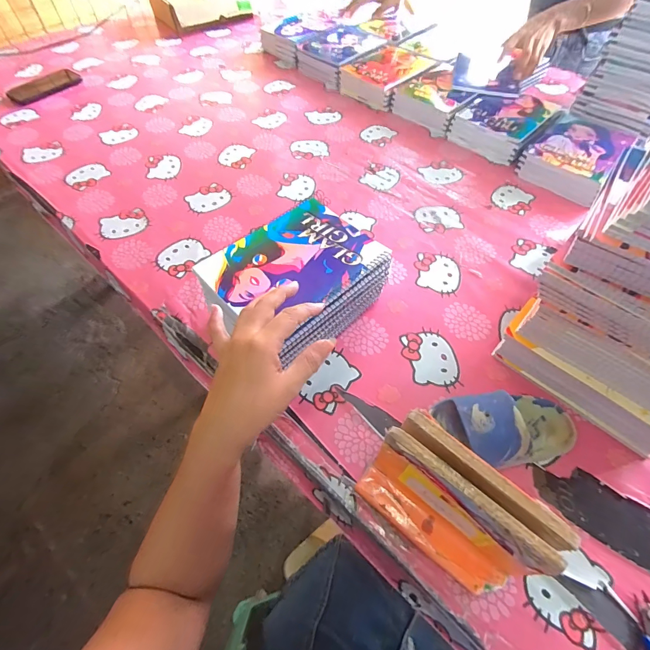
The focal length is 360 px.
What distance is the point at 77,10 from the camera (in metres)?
1.153

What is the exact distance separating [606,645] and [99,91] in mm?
1324

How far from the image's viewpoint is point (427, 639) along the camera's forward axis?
0.437 m

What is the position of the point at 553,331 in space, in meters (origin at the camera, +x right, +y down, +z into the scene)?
(0.260, 0.008, 0.409)

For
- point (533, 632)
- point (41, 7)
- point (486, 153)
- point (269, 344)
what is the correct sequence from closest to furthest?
point (269, 344)
point (533, 632)
point (486, 153)
point (41, 7)

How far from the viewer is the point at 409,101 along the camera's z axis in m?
0.813

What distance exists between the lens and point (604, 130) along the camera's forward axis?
2.583 feet

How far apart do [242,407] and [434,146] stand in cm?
74.0

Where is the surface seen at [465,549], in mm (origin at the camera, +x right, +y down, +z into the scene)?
(137, 219, 351)

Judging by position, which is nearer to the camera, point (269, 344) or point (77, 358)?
point (269, 344)

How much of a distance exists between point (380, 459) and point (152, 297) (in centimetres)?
39.0

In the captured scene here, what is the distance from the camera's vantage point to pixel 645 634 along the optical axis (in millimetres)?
327

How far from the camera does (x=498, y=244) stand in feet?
2.007

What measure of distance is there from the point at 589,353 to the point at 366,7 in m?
1.003

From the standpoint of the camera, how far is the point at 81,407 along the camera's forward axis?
4.792 feet

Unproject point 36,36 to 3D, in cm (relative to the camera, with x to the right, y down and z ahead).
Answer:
(-87.5, -87.7, 109.0)

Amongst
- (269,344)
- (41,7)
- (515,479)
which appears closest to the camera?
(269,344)

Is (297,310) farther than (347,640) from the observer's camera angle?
No

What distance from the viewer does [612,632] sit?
1.084 feet

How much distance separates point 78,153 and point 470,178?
803 millimetres

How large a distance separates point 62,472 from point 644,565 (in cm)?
171.8

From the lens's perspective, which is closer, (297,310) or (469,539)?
(297,310)

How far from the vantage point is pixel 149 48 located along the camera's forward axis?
1.059m
